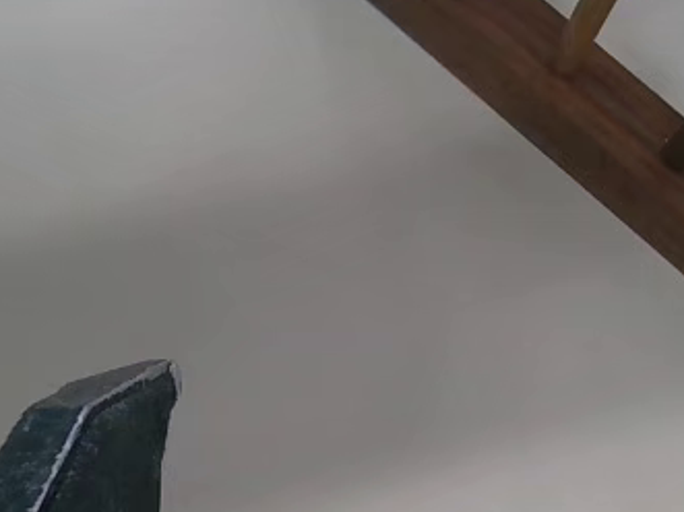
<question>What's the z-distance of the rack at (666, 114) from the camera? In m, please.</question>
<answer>Around 0.213 m.</answer>
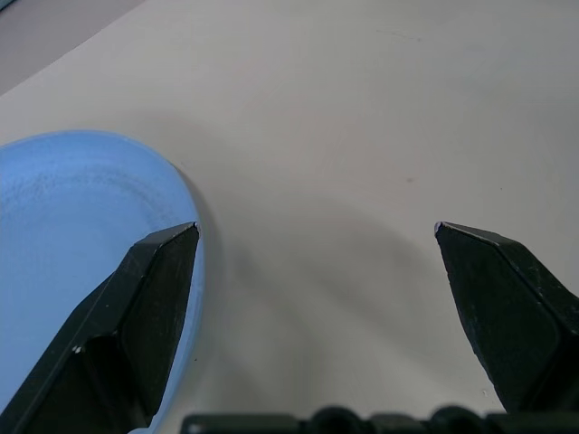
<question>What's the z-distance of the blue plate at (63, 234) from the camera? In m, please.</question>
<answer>Around 0.189 m.</answer>
